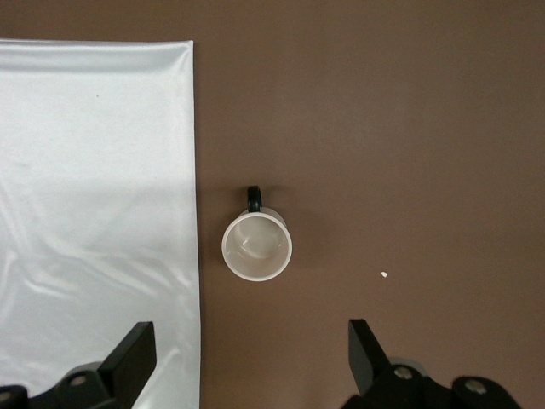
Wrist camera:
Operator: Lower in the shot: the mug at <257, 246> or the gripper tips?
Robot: In the shot, the gripper tips appear lower than the mug at <257, 246>.
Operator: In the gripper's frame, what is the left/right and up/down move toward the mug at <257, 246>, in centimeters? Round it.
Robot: Aligning the claw with the mug at <257, 246> in the gripper's own frame takes 1 cm left and 5 cm down.
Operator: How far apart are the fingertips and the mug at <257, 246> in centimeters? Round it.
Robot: The mug at <257, 246> lies roughly 37 cm from the fingertips.
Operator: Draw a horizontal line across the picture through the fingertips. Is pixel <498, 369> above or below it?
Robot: In the picture, pixel <498, 369> is below the fingertips.
